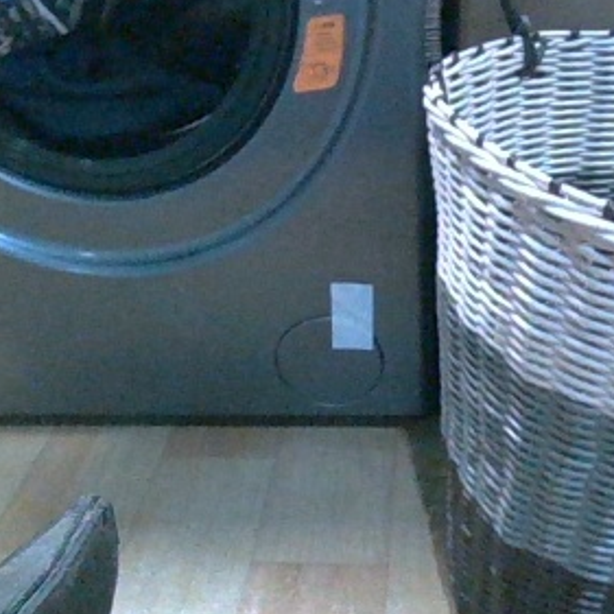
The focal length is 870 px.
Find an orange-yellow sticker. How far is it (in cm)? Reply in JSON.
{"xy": [324, 46], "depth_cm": 69.5}
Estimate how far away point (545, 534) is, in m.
0.578
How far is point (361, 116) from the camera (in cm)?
71.0
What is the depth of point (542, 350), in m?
0.499
